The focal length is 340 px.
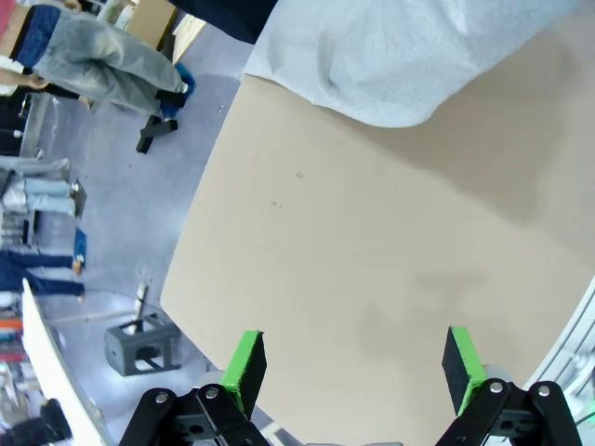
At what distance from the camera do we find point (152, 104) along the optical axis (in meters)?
1.941

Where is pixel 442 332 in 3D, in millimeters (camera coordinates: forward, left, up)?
(366, -176, -127)

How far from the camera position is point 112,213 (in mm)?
2413

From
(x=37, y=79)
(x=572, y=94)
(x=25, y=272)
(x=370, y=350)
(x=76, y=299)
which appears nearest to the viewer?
(x=572, y=94)

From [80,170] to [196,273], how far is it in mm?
3033

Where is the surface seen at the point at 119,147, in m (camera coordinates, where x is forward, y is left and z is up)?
(2.371, 1.411, 0.632)

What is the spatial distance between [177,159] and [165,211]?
336 mm

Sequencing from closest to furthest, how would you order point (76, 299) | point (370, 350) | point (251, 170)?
point (370, 350) < point (251, 170) < point (76, 299)

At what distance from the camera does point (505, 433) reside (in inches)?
3.01

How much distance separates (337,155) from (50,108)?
16.702ft

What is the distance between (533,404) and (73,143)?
3906mm

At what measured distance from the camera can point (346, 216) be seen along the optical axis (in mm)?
436

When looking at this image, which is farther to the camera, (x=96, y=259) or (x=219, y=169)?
(x=96, y=259)

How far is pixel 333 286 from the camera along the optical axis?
44.6cm

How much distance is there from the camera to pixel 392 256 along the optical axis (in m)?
0.402

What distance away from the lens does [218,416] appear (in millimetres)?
83

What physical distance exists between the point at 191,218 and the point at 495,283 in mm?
502

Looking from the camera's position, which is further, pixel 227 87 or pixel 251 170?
pixel 227 87

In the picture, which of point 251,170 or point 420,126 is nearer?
point 420,126

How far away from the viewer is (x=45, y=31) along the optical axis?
1112 millimetres

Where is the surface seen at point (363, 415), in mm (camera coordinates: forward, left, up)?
(418, -95, -268)

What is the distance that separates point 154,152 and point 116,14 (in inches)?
50.46

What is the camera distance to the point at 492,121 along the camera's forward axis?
1.097 ft
